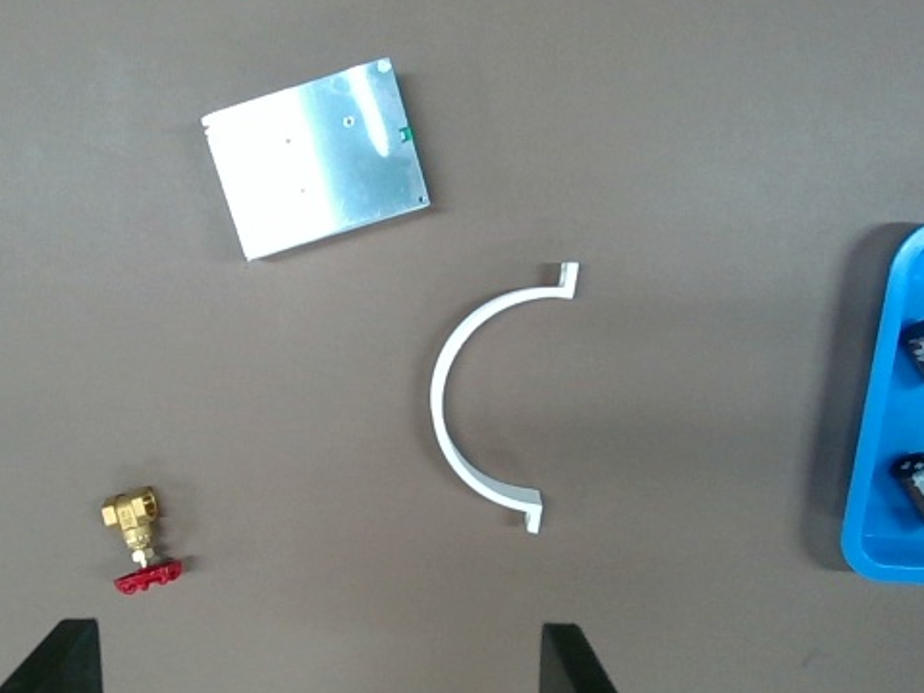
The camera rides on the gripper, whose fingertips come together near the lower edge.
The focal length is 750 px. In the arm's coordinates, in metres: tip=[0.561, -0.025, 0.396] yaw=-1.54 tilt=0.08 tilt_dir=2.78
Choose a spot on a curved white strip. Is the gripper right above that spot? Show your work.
Curved white strip: at (521, 498)
Where the gripper would land: (369, 378)
Error right in the picture ≈ 0.112 m
Error up in the picture ≈ -0.089 m
Picture right, in the arm's axes = (cos(yaw), sin(yaw)) = (cos(-1.54), sin(-1.54)) = (0.031, -1.000)
Picture up, in the arm's axes = (-sin(yaw), cos(yaw)) = (1.000, 0.031)
Move = error right × picture right + error up × picture up = 0.112 × (0.031, -1.000) + (-0.089) × (1.000, 0.031) = (-0.086, -0.115) m
Target = tip + move = (0.561, -0.025) + (-0.086, -0.115) = (0.475, -0.140) m
Length of the move = √((-0.086)² + (-0.115)²) = 0.144 m
Lined up (within 0.02 m)? 0.144 ≥ 0.02, so no
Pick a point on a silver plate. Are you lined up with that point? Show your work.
Silver plate: at (315, 159)
Where the gripper would land: (369, 378)
Error right in the picture ≈ -0.031 m
Error up in the picture ≈ 0.155 m
Picture right, in the arm's axes = (cos(yaw), sin(yaw)) = (cos(-1.54), sin(-1.54)) = (0.031, -1.000)
Picture up, in the arm's axes = (-sin(yaw), cos(yaw)) = (1.000, 0.031)
Move = error right × picture right + error up × picture up = -0.031 × (0.031, -1.000) + 0.155 × (1.000, 0.031) = (0.154, 0.036) m
Target = tip + move = (0.561, -0.025) + (0.154, 0.036) = (0.715, 0.011) m
Length of the move = √(0.154² + 0.036²) = 0.158 m
Lined up (within 0.02 m)? 0.158 ≥ 0.02, so no
